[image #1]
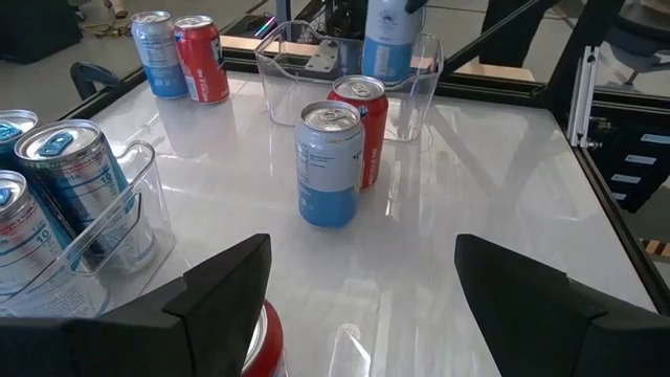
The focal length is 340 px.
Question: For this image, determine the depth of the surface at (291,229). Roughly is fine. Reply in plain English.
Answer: That's 37 centimeters.

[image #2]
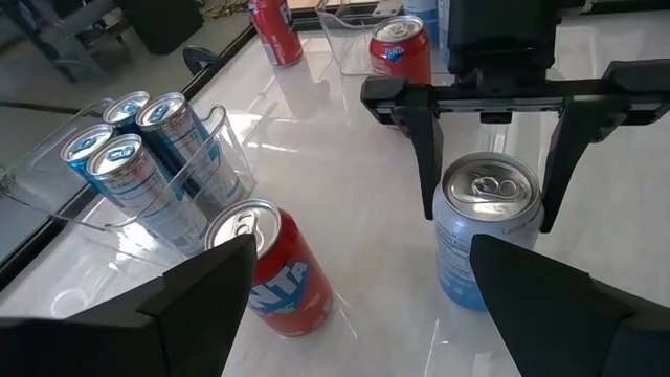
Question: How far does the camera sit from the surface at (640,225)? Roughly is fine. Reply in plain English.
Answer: The camera is 30 centimeters from the surface at (640,225).

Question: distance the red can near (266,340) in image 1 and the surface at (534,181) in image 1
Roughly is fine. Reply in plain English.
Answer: About 43 centimeters.

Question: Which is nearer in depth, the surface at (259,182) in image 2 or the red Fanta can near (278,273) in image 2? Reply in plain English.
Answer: The red Fanta can near (278,273) in image 2.

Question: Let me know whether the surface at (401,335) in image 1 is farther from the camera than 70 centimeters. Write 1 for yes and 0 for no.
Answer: 0

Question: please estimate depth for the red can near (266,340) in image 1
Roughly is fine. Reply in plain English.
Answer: The red can near (266,340) in image 1 sits about 16 centimeters away.

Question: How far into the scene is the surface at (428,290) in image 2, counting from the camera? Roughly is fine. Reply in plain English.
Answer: It's about 31 centimeters away.

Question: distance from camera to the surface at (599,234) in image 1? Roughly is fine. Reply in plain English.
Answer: Roughly 39 centimeters from the viewpoint.

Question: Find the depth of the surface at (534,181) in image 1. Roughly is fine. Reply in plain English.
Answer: That's 45 centimeters.

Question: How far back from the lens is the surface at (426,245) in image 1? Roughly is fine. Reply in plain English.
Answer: Around 37 centimeters.

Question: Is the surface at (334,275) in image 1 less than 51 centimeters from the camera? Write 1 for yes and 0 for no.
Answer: 1

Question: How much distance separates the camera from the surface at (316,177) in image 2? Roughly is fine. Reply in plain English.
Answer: The surface at (316,177) in image 2 sits about 43 centimeters away.

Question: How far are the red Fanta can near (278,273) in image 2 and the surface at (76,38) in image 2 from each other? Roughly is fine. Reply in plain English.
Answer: 386 centimeters or so.

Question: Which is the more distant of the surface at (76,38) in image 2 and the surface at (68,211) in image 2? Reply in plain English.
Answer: the surface at (76,38) in image 2

